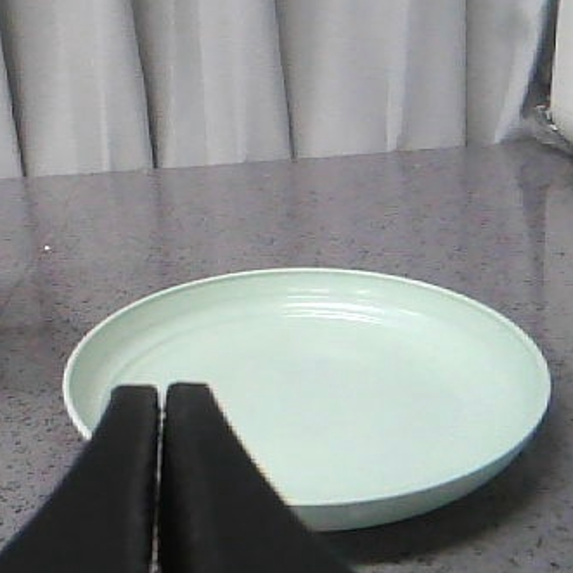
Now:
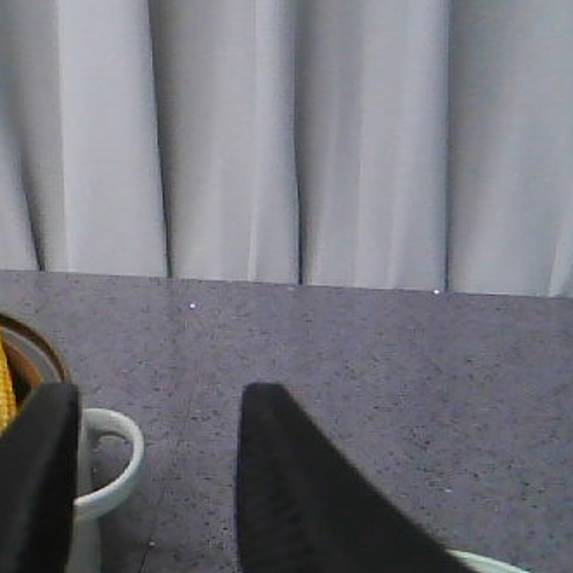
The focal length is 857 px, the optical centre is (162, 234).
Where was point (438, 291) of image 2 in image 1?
[286, 160]
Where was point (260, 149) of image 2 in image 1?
[100, 25]
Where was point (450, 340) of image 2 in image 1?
[296, 183]
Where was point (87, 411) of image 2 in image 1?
out of view
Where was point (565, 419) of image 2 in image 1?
[401, 213]
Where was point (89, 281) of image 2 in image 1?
out of view
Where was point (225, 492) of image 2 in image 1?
[74, 291]
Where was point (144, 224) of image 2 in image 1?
out of view
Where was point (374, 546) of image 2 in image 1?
on the gripper
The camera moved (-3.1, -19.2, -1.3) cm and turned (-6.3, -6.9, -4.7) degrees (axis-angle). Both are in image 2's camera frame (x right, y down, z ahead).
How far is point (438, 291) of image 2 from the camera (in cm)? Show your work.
Match in image 1: (286, 160)
Lens distortion: small
Without the rotation = (286, 160) rotated by (6.3, 6.9, 4.7) degrees = (406, 76)
Parallax in y = 76 - 291 = -215 px
Pixels from centre = 76 - 234 = -158 px
Depth = (focal length * move down - pixels from centre * move ahead) / parallax = (857 * (-19.2) - (-158) * (-1.3)) / (-215) = (-16454.4 - 205.4) / (-215) = -16659.8 / (-215) = 77.5 cm
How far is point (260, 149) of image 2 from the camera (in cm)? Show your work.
Match in image 1: (100, 25)
Lens distortion: small
Without the rotation = (100, 25) rotated by (6.3, 6.9, 4.7) degrees = (225, -78)
Parallax in y = -78 - 149 = -227 px
Pixels from centre = -78 - 234 = -312 px
Depth = (focal length * move down - pixels from centre * move ahead) / parallax = (857 * (-19.2) - (-312) * (-1.3)) / (-227) = (-16454.4 - 405.6) / (-227) = -16860 / (-227) = 74.3 cm
